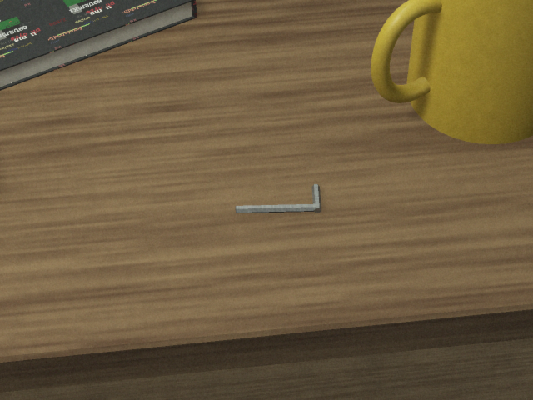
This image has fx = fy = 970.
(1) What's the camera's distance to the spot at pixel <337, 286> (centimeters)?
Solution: 48.3
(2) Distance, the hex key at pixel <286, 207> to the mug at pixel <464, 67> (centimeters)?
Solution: 11.9
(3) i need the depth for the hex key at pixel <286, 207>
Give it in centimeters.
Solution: 51.3
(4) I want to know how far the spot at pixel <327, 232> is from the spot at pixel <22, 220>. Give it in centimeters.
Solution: 16.1
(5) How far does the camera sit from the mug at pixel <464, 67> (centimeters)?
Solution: 51.3
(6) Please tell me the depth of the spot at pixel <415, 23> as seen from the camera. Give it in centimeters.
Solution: 53.9
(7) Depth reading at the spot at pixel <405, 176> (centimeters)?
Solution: 53.2
